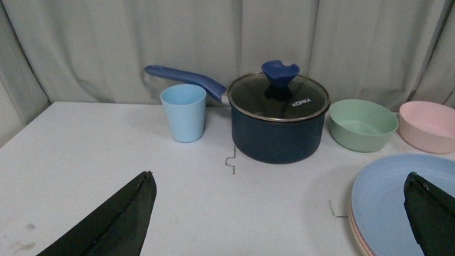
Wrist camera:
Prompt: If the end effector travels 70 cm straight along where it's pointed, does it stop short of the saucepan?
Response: No

